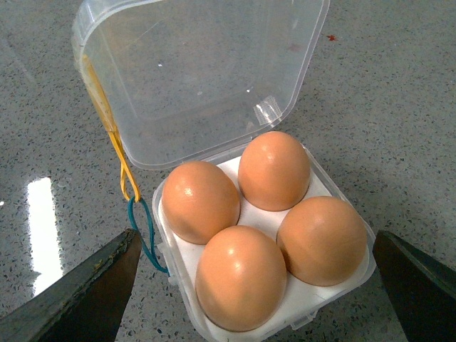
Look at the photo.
Robot: what's my move to the smooth orange-brown egg @ column 241, row 271 in my own frame, on all axes?

Left: 0.1 inches / down: 0.8 inches / forward: 0.1 inches

